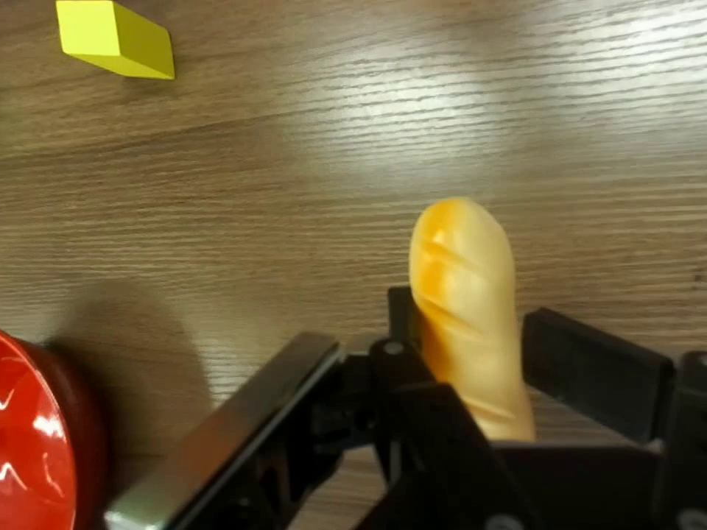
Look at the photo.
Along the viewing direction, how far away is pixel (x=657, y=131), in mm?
211 millimetres

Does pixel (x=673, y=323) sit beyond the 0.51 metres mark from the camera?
nope

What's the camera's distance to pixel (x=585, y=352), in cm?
12.4 centimetres

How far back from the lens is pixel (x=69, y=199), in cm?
34.2 centimetres

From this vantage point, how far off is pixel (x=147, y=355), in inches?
12.6 inches

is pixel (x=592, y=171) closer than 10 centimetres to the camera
nope

